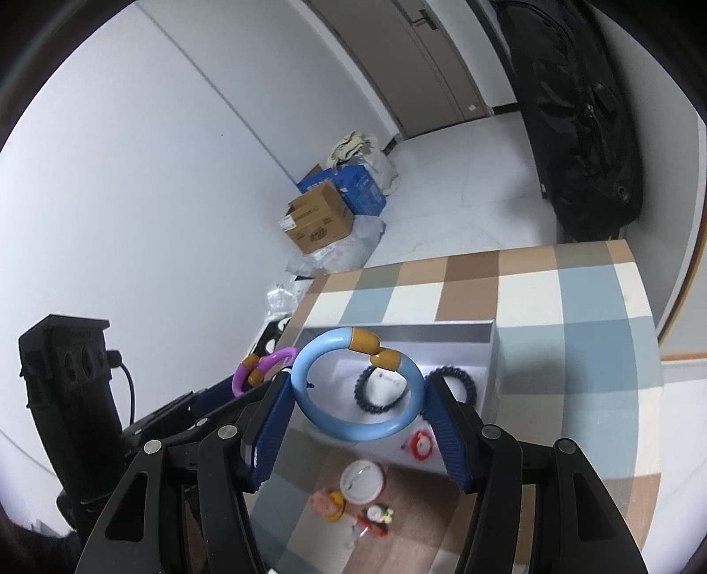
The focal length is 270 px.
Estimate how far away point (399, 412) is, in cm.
21.6
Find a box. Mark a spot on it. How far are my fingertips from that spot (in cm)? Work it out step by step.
Where the fingertips would meet: at (363, 381), depth ≈ 12.9 cm
Box: at (317, 218), depth ≈ 111.5 cm
Ahead = object depth − fingertip depth = 111.5 − 12.9 = 98.6 cm
Right of the fingertips ≈ -18.5 cm
Down from the fingertips ≈ -41.5 cm
Straight-line distance = √(ahead² + right² + down²) = √(98.6² + (-18.5)² + (-41.5)²) = 108.6 cm
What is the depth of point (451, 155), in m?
1.49
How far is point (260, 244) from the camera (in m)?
1.16
